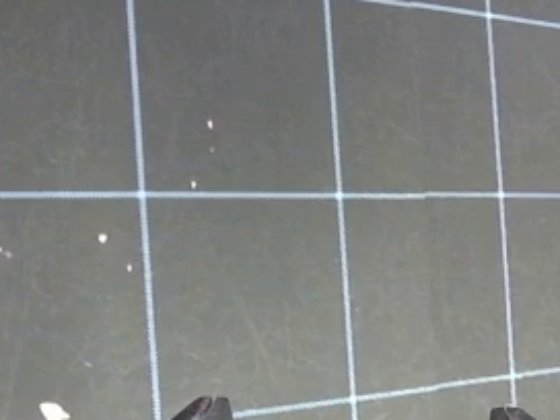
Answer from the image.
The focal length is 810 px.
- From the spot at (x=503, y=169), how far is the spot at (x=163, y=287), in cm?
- Roughly 21.9cm
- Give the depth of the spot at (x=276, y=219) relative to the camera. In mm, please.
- Roughly 419mm
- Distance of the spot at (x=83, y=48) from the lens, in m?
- Roughly 0.393m
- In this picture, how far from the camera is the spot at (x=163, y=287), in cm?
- Roughly 39.1cm
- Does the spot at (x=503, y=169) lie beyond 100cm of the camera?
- No
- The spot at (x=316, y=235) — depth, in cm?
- Roughly 42.6cm
